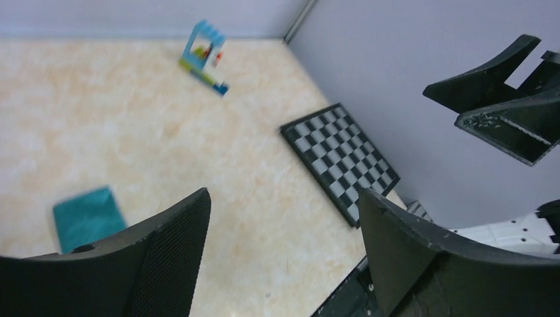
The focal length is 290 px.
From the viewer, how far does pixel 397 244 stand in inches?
3.83

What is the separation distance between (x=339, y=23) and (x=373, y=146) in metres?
0.41

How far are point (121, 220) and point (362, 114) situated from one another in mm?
752

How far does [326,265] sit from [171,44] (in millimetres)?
640

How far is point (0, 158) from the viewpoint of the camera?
16.01 inches

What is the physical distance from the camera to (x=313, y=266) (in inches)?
23.21

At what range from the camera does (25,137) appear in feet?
1.43

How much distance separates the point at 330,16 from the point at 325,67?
0.512 feet

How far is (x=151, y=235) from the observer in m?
0.09

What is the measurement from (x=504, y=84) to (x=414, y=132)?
547 millimetres

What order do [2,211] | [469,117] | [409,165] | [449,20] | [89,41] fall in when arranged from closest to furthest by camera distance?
[469,117] < [2,211] < [89,41] < [449,20] < [409,165]

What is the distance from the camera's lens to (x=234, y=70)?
30.78 inches

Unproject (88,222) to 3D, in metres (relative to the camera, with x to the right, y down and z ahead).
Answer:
(-0.281, 0.091, 0.404)

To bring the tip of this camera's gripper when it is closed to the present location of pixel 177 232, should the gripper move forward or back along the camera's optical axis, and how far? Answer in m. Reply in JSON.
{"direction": "back", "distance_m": 0.047}

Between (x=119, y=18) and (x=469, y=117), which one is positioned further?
(x=119, y=18)

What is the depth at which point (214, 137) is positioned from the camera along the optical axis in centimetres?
63.0

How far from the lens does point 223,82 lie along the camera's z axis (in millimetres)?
718

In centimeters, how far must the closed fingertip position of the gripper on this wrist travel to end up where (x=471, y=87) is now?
29.1

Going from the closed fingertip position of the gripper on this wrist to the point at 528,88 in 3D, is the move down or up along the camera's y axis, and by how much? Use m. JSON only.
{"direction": "up", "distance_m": 0.094}

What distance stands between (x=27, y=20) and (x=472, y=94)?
735mm

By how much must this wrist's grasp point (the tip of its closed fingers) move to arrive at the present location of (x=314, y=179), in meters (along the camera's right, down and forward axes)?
(0.074, 0.035, 0.573)

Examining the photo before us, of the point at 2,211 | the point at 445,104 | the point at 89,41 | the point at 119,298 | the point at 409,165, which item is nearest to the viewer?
the point at 119,298

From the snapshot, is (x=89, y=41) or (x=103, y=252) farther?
(x=89, y=41)

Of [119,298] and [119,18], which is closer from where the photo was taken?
[119,298]

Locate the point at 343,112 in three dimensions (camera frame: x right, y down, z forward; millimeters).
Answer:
(189, -149, 927)

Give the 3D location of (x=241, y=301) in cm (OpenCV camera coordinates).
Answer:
(-7.4, 24.2, 48.1)

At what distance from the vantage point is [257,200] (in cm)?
60.3
